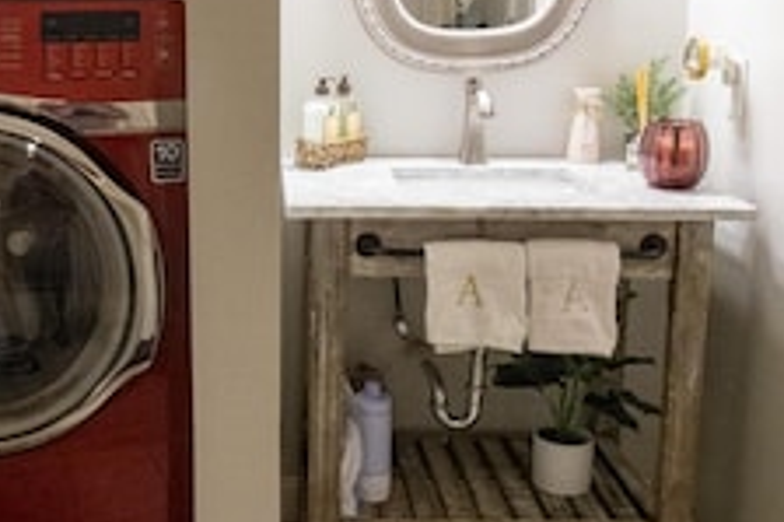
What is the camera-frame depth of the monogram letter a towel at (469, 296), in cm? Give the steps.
Opposite edges: (473, 239), (473, 351)
Actual size parallel to the image plane ≈ 20.6 cm
Size in pixels = 351 - 239 = 112 px
Focal length ≈ 1000 px
Distance from the camera = focal length × actual size / size in pixels = 1000 × 20.6 / 112 = 183.9 cm
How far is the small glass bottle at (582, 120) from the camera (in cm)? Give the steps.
Opposite edges: (588, 86), (582, 163)
Actual size parallel to the image plane ≈ 17.4 cm
Size in pixels = √((588 - 582)² + (163 - 86)²) = 77 px
Distance from the camera = focal length × actual size / size in pixels = 1000 × 17.4 / 77 = 226.0 cm
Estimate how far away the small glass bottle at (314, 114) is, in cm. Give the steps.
Opposite edges: (321, 76), (314, 144)
Actual size parallel to the image plane ≈ 15.1 cm
Size in pixels = √((321 - 314)² + (144 - 76)²) = 68 px
Distance from the camera = focal length × actual size / size in pixels = 1000 × 15.1 / 68 = 222.1 cm
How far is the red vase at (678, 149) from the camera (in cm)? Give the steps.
Opposite edges: (674, 118), (674, 190)
Actual size parallel to the image plane ≈ 14.7 cm
Size in pixels = 190 - 118 = 72 px
Distance from the camera = focal length × actual size / size in pixels = 1000 × 14.7 / 72 = 204.2 cm
